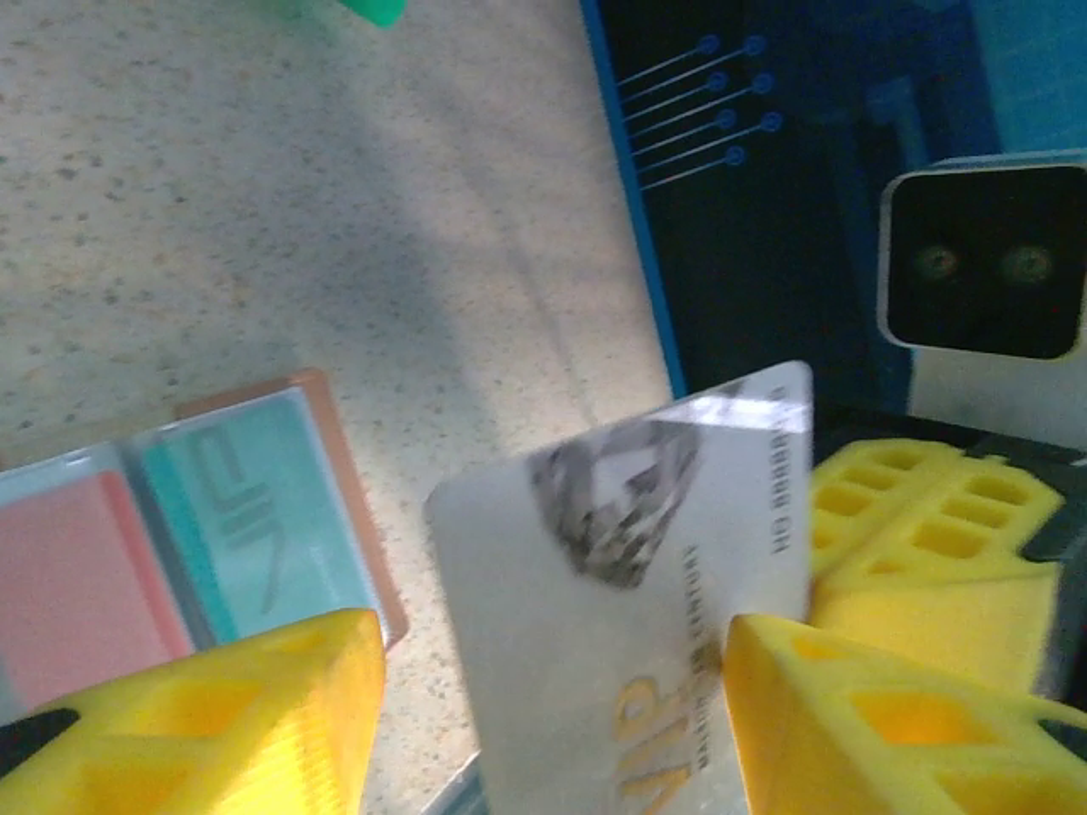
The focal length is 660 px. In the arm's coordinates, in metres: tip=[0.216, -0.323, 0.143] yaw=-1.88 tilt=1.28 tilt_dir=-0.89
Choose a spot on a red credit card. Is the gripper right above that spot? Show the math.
Red credit card: at (78, 578)
Spot straight below the gripper: (552, 649)
Error right in the image ≈ -0.006 m
Error up in the image ≈ 0.019 m
Image right, in the arm's axes = (cos(yaw), sin(yaw)) = (cos(-1.88), sin(-1.88)) = (-0.304, -0.953)
Image up, in the arm's axes = (-sin(yaw), cos(yaw)) = (0.953, -0.304)
Move = error right × image right + error up × image up = -0.006 × (-0.304, -0.953) + 0.019 × (0.953, -0.304) = (0.020, 0.000) m
Goal = tip + move = (0.216, -0.323) + (0.020, 0.000) = (0.236, -0.323) m
Distance to move = √(0.020² + 0.000²) = 0.02000 m
Lined up (within 0.02 m)? 0.02000 ≥ 0.02, so no
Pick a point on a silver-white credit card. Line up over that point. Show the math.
Silver-white credit card: at (629, 578)
Spot straight below the gripper: (552, 649)
Error right in the image ≈ -0.011 m (measured in the arm's xy plane; from this camera angle, the point appears right of the landing spot)
Error up in the image ≈ 0.006 m
Image right, in the arm's axes = (cos(yaw), sin(yaw)) = (cos(-1.88), sin(-1.88)) = (-0.304, -0.953)
Image up, in the arm's axes = (-sin(yaw), cos(yaw)) = (0.953, -0.304)
Move = error right × image right + error up × image up = -0.011 × (-0.304, -0.953) + 0.006 × (0.953, -0.304) = (0.009, 0.009) m
Goal = tip + move = (0.216, -0.323) + (0.009, 0.009) = (0.225, -0.314) m
Distance to move = √(0.009² + 0.009²) = 0.013 m
Lined up to begin with (within 0.02 m)? 0.013 < 0.02, so yes
